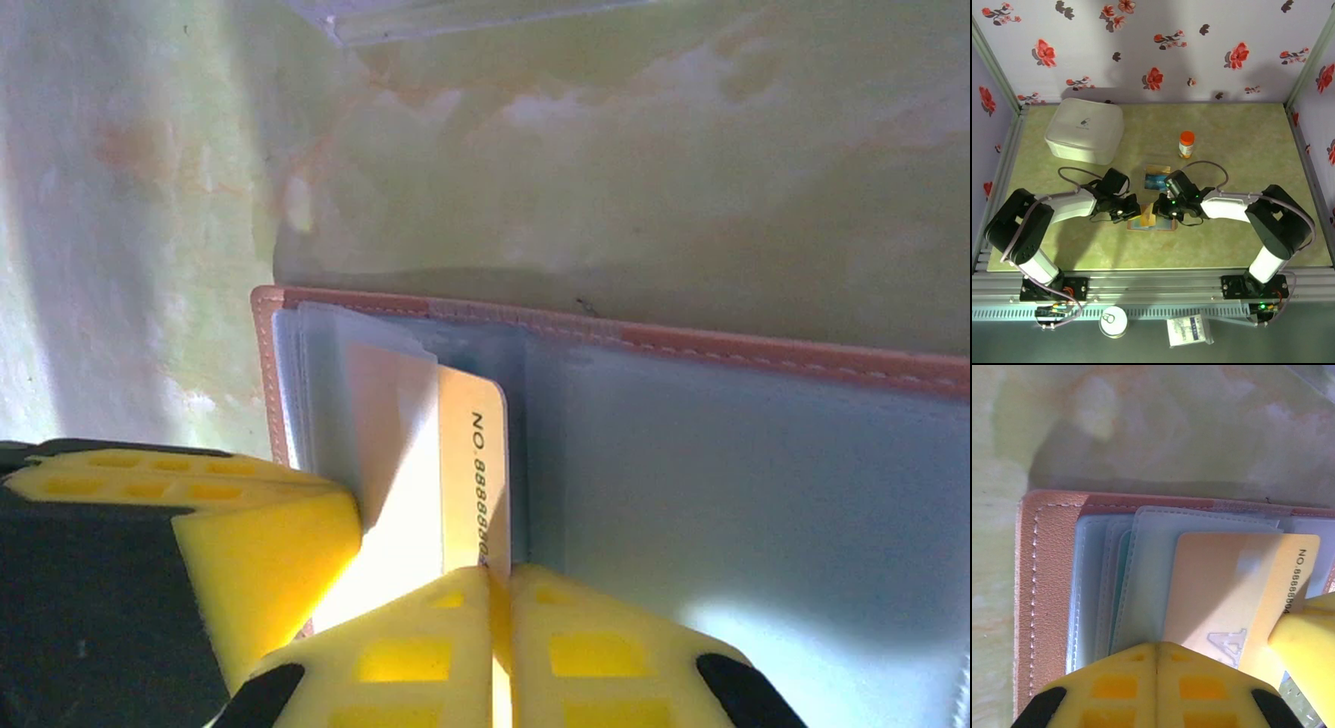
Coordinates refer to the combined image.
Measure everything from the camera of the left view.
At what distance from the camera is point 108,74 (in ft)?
0.587

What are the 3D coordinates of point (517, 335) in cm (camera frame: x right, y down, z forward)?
(0.5, -0.5, 10.4)

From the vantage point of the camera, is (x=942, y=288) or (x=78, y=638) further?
(x=78, y=638)

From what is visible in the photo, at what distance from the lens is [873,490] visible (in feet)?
0.242

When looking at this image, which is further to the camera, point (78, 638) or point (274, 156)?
point (274, 156)

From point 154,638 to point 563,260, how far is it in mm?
93

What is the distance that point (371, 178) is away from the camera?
118mm

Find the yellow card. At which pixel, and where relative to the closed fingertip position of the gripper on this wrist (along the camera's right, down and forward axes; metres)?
[454, 455], offset (-0.008, -0.020, 0.011)

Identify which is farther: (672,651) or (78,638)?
(78,638)

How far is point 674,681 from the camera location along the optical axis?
0.193 feet

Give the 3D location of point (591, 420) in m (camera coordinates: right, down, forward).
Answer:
(0.017, 0.009, 0.097)

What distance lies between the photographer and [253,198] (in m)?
0.146

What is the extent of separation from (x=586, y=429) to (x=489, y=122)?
0.054 m

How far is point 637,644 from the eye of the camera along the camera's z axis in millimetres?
68

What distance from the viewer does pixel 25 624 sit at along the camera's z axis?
0.092 m

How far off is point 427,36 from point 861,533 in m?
0.101

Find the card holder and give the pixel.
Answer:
(727, 501)

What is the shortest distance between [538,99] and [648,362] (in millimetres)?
44

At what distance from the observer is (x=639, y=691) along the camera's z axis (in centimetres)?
5.8
